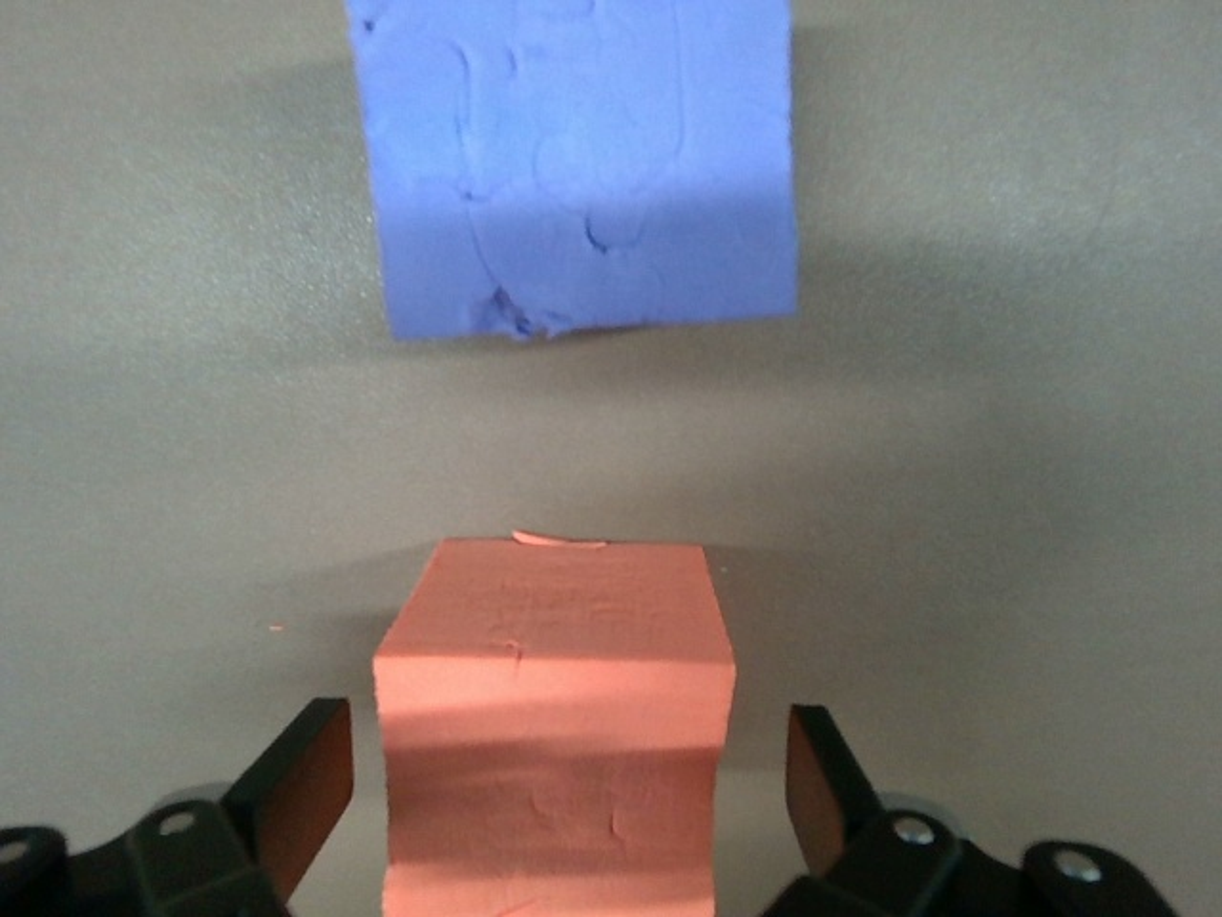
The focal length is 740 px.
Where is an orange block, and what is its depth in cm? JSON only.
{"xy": [554, 726], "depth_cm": 12.4}
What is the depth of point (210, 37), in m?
0.15
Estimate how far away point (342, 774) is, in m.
0.15
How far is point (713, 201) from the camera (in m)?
0.10
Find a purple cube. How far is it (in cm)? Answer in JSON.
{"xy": [573, 163], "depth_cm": 10.3}
